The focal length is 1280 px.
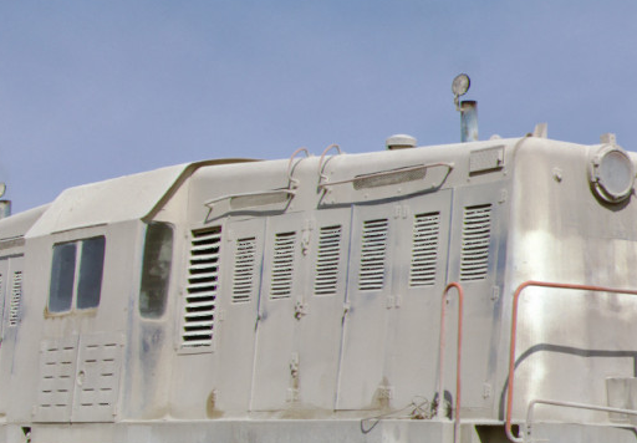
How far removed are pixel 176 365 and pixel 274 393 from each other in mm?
1191

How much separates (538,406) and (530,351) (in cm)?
37

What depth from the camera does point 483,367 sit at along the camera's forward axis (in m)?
8.60

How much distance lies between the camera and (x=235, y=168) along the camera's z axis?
1082 centimetres

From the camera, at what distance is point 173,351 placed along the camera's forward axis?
35.1 ft

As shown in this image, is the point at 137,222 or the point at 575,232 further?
the point at 137,222

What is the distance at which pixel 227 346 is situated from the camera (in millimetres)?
10252

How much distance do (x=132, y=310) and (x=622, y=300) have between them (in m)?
3.98

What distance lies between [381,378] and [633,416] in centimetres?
177

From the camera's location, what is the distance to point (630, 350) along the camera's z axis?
358 inches

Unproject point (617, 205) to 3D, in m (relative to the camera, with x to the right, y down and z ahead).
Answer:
(2.14, -0.11, 9.25)

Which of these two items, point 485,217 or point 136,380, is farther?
point 136,380

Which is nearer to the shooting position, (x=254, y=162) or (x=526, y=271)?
(x=526, y=271)

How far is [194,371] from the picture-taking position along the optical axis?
10484 mm

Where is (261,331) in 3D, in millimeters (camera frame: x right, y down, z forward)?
(-443, 862, 10023)

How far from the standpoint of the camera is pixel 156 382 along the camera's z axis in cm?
1060

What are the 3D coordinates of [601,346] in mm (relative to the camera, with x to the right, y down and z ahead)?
(1974, 872, 8943)

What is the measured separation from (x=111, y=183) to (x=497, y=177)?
159 inches

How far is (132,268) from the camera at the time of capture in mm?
10672

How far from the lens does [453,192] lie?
916cm

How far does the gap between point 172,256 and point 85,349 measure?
1.12 metres
